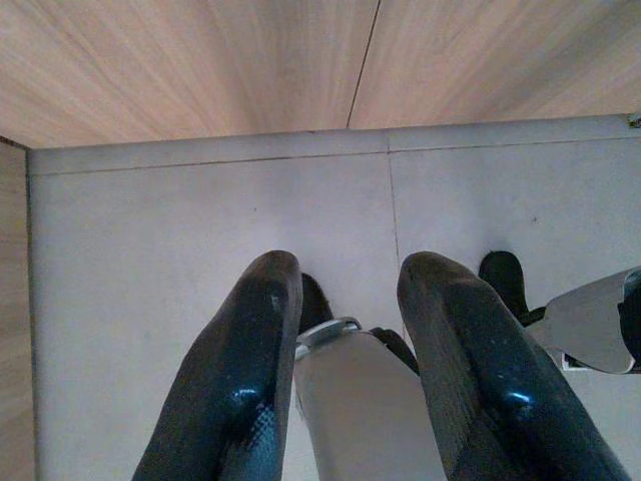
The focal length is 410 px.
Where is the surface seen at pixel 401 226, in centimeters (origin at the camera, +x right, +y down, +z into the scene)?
(12.7, -2.1, 66.8)

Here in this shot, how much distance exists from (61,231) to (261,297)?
70.0cm

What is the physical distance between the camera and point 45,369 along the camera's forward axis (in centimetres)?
63.0

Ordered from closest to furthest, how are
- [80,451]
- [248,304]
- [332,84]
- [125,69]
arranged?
[248,304]
[125,69]
[332,84]
[80,451]

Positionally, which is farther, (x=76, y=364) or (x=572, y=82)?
(x=76, y=364)

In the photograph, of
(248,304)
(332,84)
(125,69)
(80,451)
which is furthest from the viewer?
(80,451)

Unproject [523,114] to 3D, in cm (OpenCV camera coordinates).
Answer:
(30.7, -19.3, 62.4)

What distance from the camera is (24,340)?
59.8cm

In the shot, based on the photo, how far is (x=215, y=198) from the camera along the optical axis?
2.141ft

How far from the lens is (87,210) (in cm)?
64.5

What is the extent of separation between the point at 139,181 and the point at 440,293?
662 mm

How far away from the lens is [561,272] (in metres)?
0.679

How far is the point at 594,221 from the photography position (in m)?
0.686

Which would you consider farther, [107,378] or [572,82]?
[107,378]

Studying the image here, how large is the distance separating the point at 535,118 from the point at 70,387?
84.4cm

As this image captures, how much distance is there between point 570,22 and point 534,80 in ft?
0.406

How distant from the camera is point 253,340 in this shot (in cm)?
6.3

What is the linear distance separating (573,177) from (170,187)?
0.668m

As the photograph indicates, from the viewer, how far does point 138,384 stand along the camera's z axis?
2.103ft

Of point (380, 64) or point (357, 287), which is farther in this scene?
point (357, 287)

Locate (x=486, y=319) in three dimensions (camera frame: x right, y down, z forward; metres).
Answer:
(0.026, 0.013, 0.066)

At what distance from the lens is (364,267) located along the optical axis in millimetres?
662

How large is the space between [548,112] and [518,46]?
253mm
